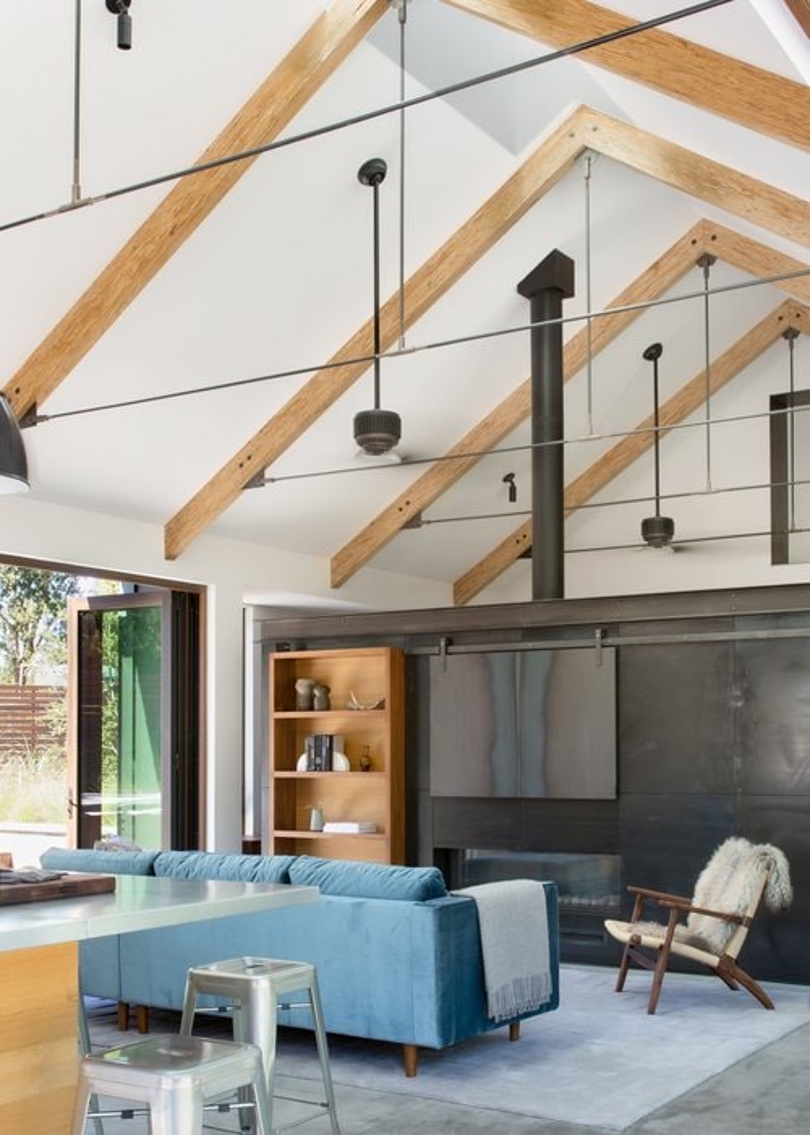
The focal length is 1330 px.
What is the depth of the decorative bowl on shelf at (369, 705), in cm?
911.7
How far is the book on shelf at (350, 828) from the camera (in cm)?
886.7
